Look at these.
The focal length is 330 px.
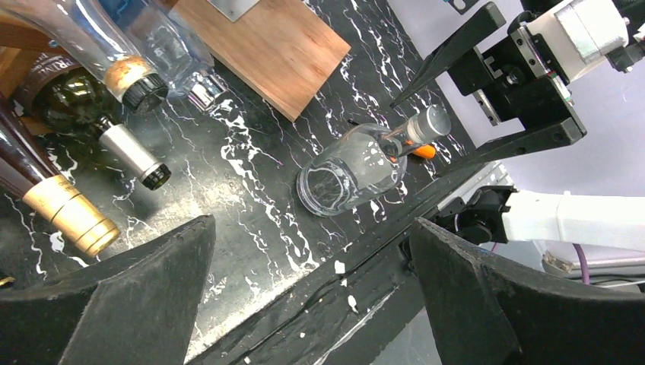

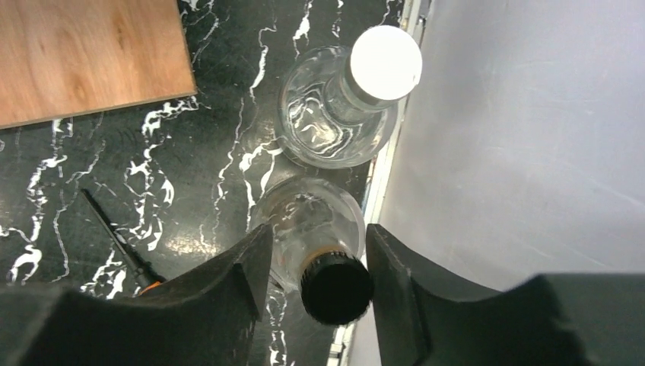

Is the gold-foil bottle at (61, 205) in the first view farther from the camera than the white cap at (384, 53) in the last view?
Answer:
yes
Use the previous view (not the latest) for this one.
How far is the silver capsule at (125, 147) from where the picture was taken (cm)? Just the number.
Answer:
31.7
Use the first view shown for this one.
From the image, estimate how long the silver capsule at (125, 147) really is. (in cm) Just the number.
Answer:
7.2
